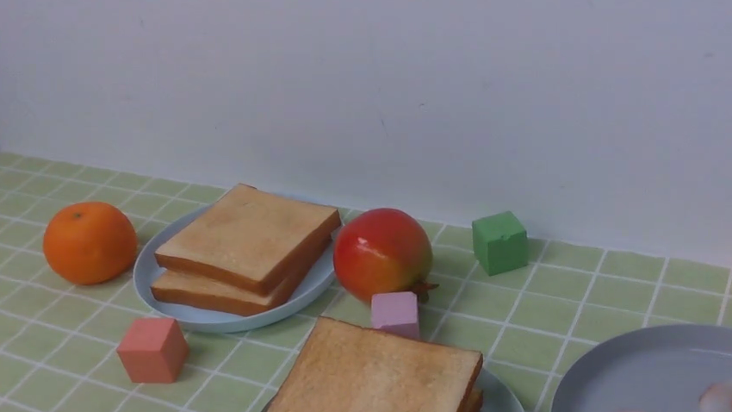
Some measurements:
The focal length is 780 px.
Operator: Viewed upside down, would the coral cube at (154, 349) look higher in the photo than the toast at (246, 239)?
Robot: Yes
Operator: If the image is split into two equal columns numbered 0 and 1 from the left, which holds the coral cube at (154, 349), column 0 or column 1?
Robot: Column 0
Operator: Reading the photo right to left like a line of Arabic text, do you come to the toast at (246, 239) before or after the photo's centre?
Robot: After
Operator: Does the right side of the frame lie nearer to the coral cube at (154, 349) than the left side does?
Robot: No
